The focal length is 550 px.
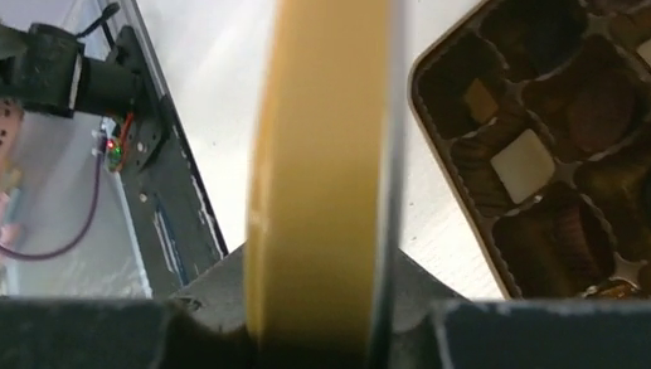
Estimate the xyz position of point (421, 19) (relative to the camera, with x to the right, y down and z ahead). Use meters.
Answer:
(0.061, -0.106, 0.342)

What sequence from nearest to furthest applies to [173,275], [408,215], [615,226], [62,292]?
[615,226] < [408,215] < [173,275] < [62,292]

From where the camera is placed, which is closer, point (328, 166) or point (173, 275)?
point (328, 166)

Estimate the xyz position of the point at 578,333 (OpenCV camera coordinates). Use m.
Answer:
(0.015, 0.009, 0.034)

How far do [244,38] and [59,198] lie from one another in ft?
1.426

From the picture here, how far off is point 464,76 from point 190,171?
320 millimetres

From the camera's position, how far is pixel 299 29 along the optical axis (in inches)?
2.25

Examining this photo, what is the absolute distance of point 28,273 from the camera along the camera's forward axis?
81.8 cm

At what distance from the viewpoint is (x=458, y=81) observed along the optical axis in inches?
10.72

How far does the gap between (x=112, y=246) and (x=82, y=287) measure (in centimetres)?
9.2

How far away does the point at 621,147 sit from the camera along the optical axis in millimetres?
209

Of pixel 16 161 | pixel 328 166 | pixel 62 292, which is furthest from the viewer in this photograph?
pixel 16 161

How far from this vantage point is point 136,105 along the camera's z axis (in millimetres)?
603

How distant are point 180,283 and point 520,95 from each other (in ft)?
1.218

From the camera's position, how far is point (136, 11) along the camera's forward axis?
25.65 inches

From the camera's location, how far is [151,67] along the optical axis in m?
0.600

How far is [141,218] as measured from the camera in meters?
0.578

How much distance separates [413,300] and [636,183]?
17.4 cm

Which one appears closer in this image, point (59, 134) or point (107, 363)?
point (107, 363)

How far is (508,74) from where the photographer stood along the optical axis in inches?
10.06

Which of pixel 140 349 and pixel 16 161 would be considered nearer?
pixel 140 349

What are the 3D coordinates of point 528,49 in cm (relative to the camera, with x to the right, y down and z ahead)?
(9.6, -6.4, 25.3)
